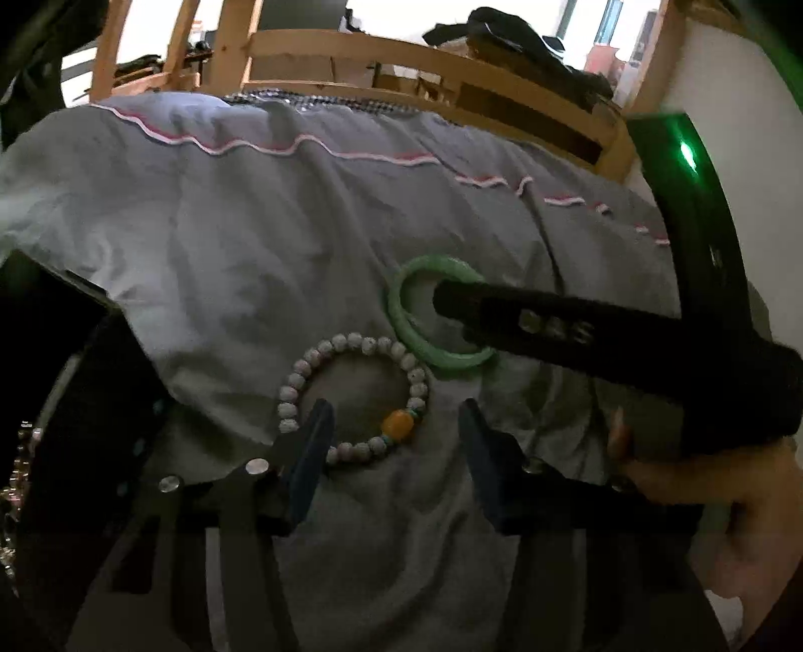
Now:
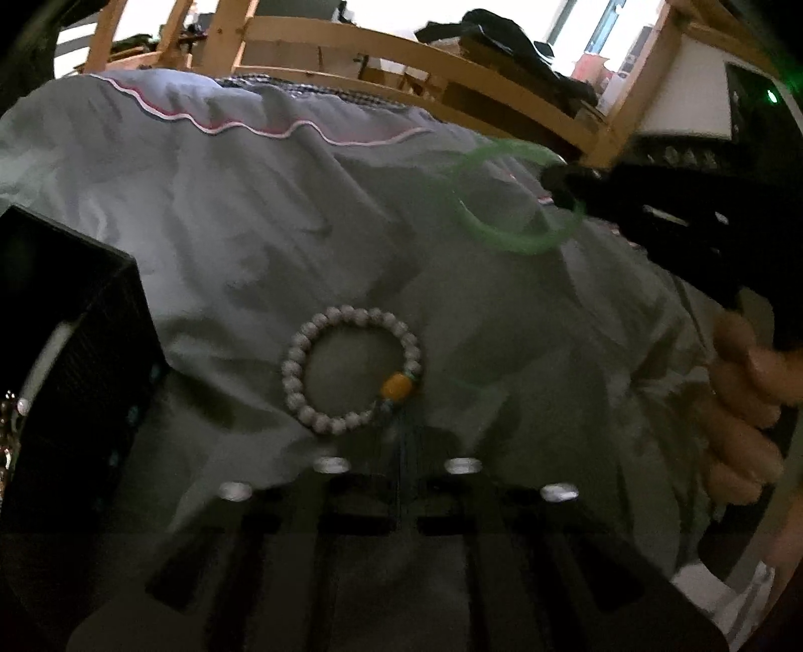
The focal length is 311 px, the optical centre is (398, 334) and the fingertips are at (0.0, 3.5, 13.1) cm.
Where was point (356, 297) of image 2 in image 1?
[356, 327]
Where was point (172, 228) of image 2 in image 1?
[175, 258]
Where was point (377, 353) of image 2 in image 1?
[382, 387]
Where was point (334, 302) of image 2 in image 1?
[335, 331]
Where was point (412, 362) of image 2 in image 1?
[416, 399]
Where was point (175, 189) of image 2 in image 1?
[178, 217]
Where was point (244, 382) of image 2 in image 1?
[242, 416]
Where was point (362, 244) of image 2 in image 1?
[365, 268]
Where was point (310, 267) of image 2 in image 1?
[309, 295]
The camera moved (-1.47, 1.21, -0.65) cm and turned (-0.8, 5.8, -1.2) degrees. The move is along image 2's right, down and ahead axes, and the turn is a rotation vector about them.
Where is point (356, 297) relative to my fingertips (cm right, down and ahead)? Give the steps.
In image 1: (356, 327)
Lens distortion: small
Corrected for the turn = (356, 327) rotated by (0.8, -5.8, 1.2) degrees = (324, 321)
Parallax in x = 324 − 356 = -32 px
Pixels from centre = 324 − 398 = -74 px
Depth = (focal length × move right − pixels from centre × move ahead) / parallax = (311 × (-1.47) − (-74) × (-0.65)) / (-32) = (-457.17 − 48.1) / (-32) = -505.27 / (-32) = 15.8 cm
Right of the camera = (x − centre x) × depth / focal length = (356 − 398) × 15.8 / 311 = -2.1 cm
Down from the camera = (y − centre y) × depth / focal length = (297 − 334) × 15.8 / 311 = -1.9 cm
Offset = (right, down, depth) − fingertips = (-2.1, -1.9, 15.8) − (0.0, 3.5, 13.1) = (-2.1, -5.4, 2.7) cm
Is that point where the fingertips would close? no
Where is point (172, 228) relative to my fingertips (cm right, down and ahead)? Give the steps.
In image 1: (175, 258)
Lens distortion: noticeable, but triangulation still works here
Corrected for the turn = (175, 258) rotated by (0.8, -5.8, 1.2) degrees = (124, 241)
Parallax in x = 124 − 172 = -48 px
Pixels from centre = 124 − 398 = -274 px
Depth = (focal length × move right − pixels from centre × move ahead) / parallax = (311 × (-1.47) − (-274) × (-0.65)) / (-48) = (-457.17 − 178.1) / (-48) = -635.27 / (-48) = 13.2 cm
Right of the camera ≈ -12.6 cm
Down from the camera ≈ -5.9 cm
Offset = (right, down, depth) − fingertips = (-12.6, -5.9, 13.2) − (0.0, 3.5, 13.1) = (-12.6, -9.4, 0.1) cm
Is that point where the fingertips would close? no
